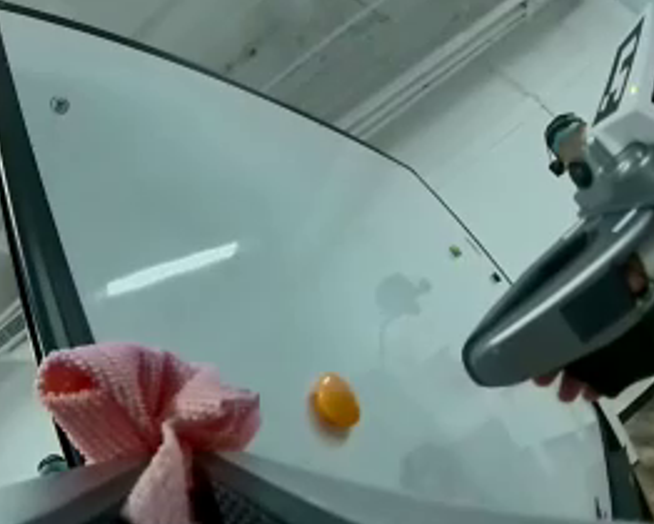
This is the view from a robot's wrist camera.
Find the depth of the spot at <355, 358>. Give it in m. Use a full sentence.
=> From where the picture was taken, the spot at <355, 358> is about 0.244 m away.
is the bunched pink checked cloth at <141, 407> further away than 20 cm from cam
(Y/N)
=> N.
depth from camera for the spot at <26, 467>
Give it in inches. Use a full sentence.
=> The depth of the spot at <26, 467> is 103.3 in.
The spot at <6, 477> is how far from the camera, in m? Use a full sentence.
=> The spot at <6, 477> sits 2.626 m from the camera.
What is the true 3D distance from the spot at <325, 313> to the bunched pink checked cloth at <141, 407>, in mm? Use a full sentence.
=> A string stretched from the spot at <325, 313> to the bunched pink checked cloth at <141, 407> would measure 169 mm.
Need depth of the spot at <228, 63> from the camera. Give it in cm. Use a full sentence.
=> The spot at <228, 63> sits 267.1 cm from the camera.
